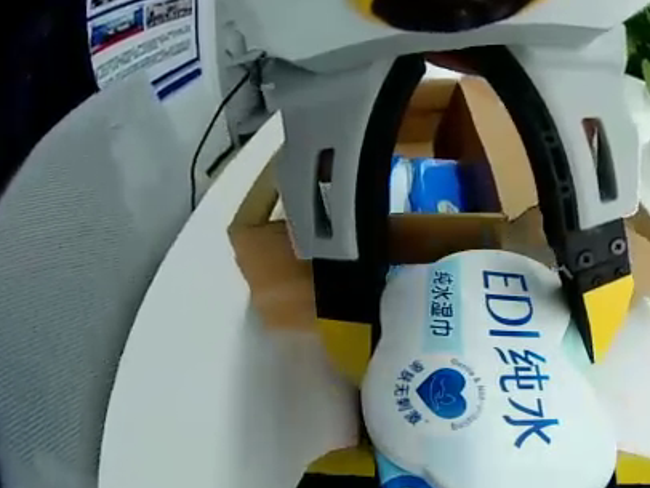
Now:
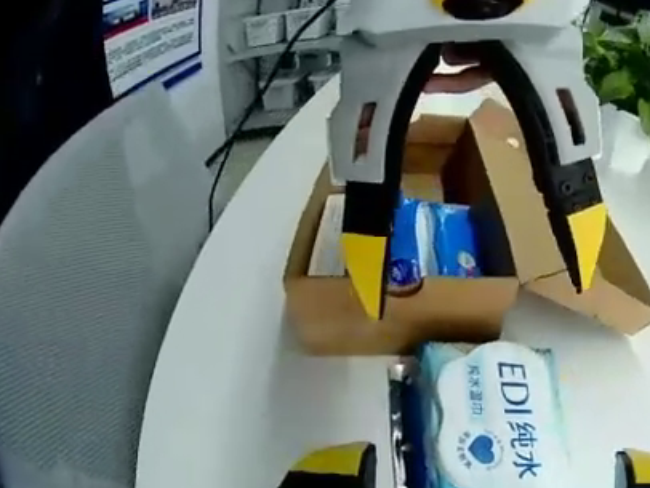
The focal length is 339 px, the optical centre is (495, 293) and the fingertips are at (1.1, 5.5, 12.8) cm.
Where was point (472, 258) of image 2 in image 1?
[454, 207]
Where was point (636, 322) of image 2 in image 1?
out of view
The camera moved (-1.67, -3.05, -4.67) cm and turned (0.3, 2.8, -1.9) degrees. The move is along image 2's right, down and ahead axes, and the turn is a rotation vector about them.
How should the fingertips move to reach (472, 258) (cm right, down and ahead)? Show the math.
In image 1: (454, 207)
Lens distortion: small
Without the rotation = (454, 207) rotated by (-0.3, -2.8, 1.9) degrees = (440, 207)
Shift in y = 207 - 258 = -51 px
Pixels from centre = 207 - 293 = -86 px
Depth = (focal length × move down - pixels from centre × move ahead) / shift = (339 × (-3.05) - (-86) × (-4.67)) / (-51) = (-1033.95 - 401.62) / (-51) = -1435.57 / (-51) = 28.1 cm
Right of the camera = (x - centre x) × depth / focal length = (472 - 495) × 28.1 / 339 = -1.9 cm
Down from the camera = (y - centre y) × depth / focal length = (258 - 293) × 28.1 / 339 = -2.9 cm
From the fingertips = (right, down, depth) - fingertips = (-1.9, -2.9, 28.1) - (1.1, 5.5, 12.8) = (-3.0, -8.4, 15.3) cm
Would the fingertips close on that exact spot? no
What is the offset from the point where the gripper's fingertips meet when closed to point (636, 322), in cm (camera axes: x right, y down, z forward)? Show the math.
In image 1: out of view, so can't triangulate
Depth ≈ 28.7 cm
Right of the camera ≈ 12.8 cm
Down from the camera ≈ 2.6 cm
From the fingertips = (right, down, depth) - fingertips = (12.8, 2.6, 28.7) - (1.1, 5.5, 12.8) = (11.7, -2.9, 15.9) cm
Would the fingertips close on that exact spot? no
